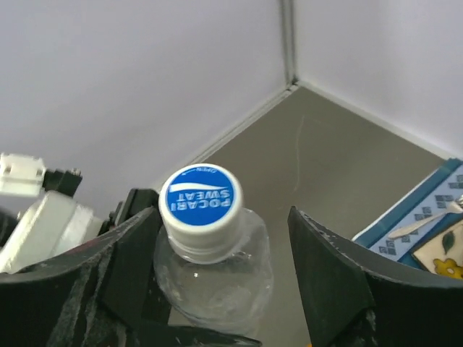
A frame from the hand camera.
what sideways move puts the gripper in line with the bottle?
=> Left 0.4 centimetres
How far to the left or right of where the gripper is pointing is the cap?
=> Left 0.7 centimetres
